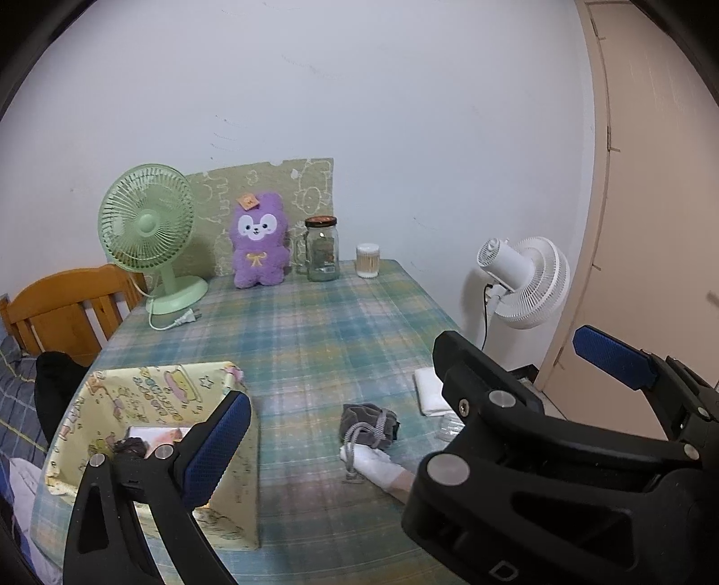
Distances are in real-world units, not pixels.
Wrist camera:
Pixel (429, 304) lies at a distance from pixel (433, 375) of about 23.5 centimeters.
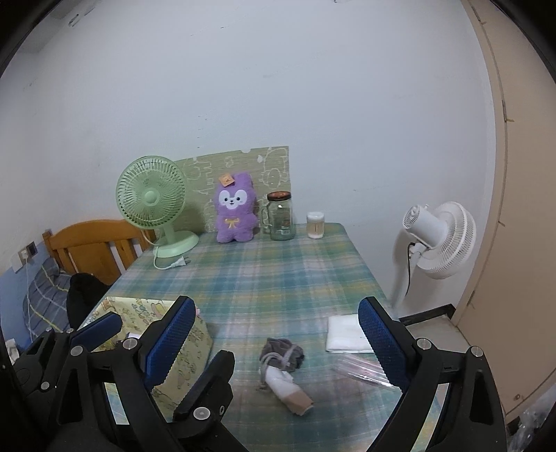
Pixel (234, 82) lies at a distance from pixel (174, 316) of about 73.4 centimeters.
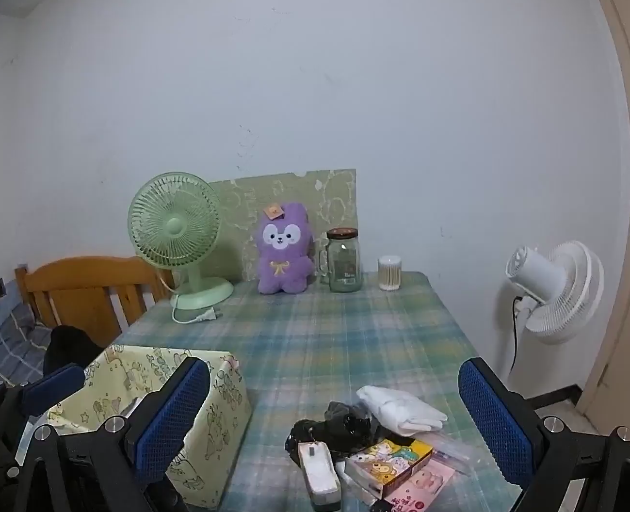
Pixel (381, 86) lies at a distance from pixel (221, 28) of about 48.8 centimeters.
